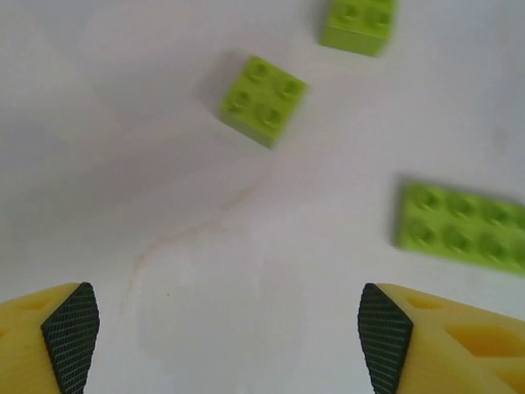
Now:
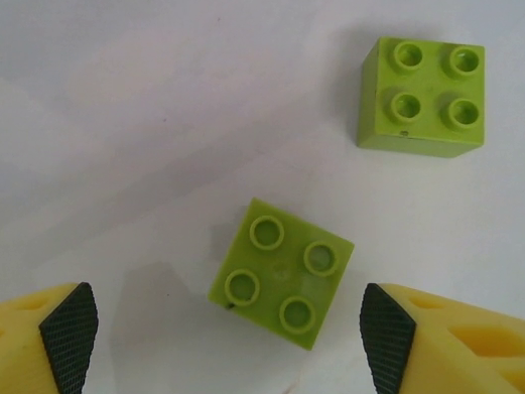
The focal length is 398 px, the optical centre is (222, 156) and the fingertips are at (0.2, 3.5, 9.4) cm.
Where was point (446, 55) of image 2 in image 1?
out of view
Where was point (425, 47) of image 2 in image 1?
out of view
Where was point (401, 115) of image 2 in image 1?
[346, 15]
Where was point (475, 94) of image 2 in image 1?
[388, 9]
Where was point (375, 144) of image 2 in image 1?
[330, 40]
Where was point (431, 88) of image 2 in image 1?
[365, 3]
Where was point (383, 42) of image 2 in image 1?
out of view
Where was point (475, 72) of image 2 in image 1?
out of view
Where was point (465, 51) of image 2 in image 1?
out of view
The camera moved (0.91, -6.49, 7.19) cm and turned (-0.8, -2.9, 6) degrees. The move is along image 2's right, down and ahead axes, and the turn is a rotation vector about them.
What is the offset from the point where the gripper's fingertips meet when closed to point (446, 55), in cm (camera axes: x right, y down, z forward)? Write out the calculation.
Match in image 1: out of view, so can't triangulate
Depth ≈ 11.7 cm
Right of the camera = (x - centre x) × depth / focal length = (446 - 222) × 11.7 / 398 = 6.6 cm
Down from the camera = (y - centre y) × depth / focal length = (55 - 156) × 11.7 / 398 = -3.0 cm
Offset = (right, down, depth) - fingertips = (6.6, -3.0, 11.7) - (0.2, 3.5, 9.4) = (6.4, -6.5, 2.3) cm
Would the fingertips close on that exact spot? no
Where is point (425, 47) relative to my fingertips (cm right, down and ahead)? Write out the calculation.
Match in image 1: out of view, so can't triangulate
Depth ≈ 12.0 cm
Right of the camera = (x - centre x) × depth / focal length = (425 - 222) × 12.0 / 398 = 6.1 cm
Down from the camera = (y - centre y) × depth / focal length = (47 - 156) × 12.0 / 398 = -3.3 cm
Offset = (right, down, depth) - fingertips = (6.1, -3.3, 12.0) - (0.2, 3.5, 9.4) = (5.9, -6.8, 2.6) cm
Would the fingertips close on that exact spot? no
